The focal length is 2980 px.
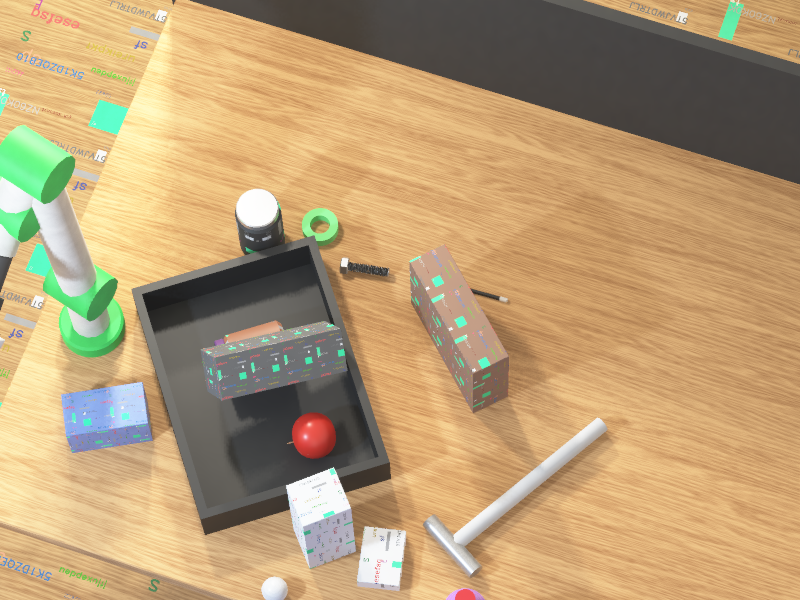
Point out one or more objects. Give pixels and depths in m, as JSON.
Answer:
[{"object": "box", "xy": [106, 417], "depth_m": 4.573}]

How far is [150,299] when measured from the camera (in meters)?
4.68

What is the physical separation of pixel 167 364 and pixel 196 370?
0.05 m

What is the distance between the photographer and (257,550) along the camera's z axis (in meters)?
4.56

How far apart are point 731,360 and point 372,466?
0.60 meters

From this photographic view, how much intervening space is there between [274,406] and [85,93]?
1298 mm

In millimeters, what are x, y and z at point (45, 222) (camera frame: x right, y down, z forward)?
(-507, -111, 4254)

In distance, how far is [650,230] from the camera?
15.620ft

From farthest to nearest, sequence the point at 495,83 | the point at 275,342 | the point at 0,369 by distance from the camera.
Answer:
the point at 0,369 → the point at 495,83 → the point at 275,342

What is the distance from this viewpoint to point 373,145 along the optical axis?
4.83m

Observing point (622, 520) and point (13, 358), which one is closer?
point (622, 520)

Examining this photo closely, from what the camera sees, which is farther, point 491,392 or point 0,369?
point 0,369

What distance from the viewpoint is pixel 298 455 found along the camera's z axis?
462.0 centimetres

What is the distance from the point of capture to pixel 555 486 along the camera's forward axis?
4.59m

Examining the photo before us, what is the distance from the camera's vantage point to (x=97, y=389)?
459.1 centimetres

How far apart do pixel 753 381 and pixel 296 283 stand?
29.07 inches

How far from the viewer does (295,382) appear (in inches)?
178.56

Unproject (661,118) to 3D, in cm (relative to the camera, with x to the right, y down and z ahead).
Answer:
(41.7, -28.9, 474.5)
